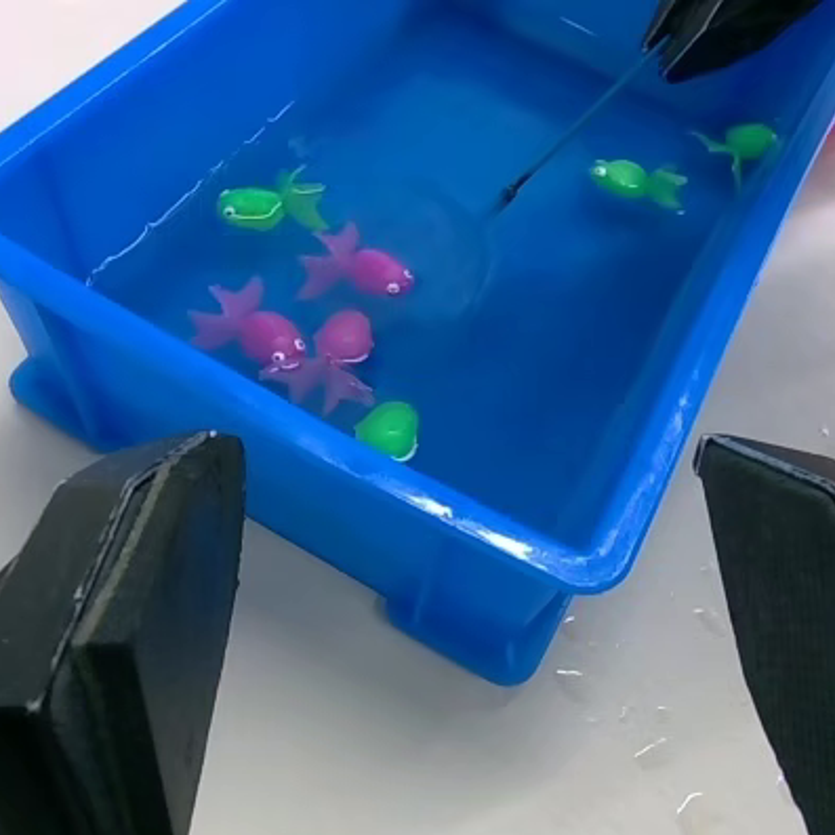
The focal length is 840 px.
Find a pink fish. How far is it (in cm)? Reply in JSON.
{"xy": [373, 272], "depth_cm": 29.1}
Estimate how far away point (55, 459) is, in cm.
26.4
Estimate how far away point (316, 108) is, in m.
0.317
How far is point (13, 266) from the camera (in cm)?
19.5
